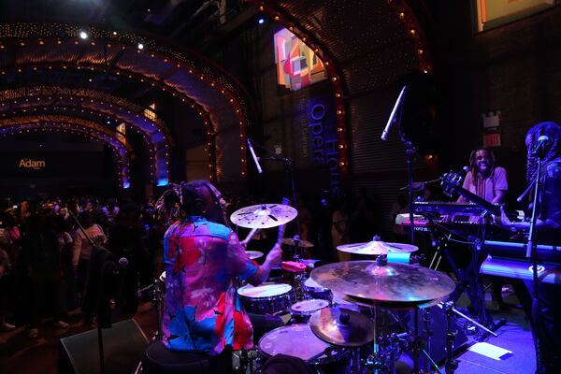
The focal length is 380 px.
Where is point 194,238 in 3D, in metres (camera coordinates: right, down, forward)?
(-0.55, 0.33, 2.45)

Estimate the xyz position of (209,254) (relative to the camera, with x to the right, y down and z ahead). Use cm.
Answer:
(-45, 43, 242)

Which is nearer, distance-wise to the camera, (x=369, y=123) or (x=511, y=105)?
(x=511, y=105)

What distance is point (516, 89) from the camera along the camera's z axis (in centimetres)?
598

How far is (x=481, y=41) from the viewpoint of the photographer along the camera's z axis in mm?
6359

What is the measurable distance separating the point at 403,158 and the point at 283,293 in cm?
481

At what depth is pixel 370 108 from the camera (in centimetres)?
822

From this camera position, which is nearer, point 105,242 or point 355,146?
point 105,242

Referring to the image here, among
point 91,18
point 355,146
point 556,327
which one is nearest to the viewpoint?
point 556,327

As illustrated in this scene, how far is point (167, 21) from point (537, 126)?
600 inches

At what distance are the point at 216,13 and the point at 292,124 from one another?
5951mm

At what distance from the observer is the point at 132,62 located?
37.2 ft

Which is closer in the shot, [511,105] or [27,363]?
[27,363]

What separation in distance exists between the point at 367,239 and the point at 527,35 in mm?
4186

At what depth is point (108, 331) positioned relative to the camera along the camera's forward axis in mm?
3482

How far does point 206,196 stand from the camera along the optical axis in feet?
8.77

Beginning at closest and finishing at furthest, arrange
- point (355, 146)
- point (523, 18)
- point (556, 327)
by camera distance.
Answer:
point (556, 327), point (523, 18), point (355, 146)

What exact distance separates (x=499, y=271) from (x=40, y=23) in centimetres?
1026

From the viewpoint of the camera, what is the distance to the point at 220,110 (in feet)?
42.4

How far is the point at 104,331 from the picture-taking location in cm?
348

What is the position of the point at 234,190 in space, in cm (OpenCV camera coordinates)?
(-154, 11, 1270)

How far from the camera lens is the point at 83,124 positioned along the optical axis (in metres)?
19.9

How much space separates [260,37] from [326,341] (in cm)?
1080
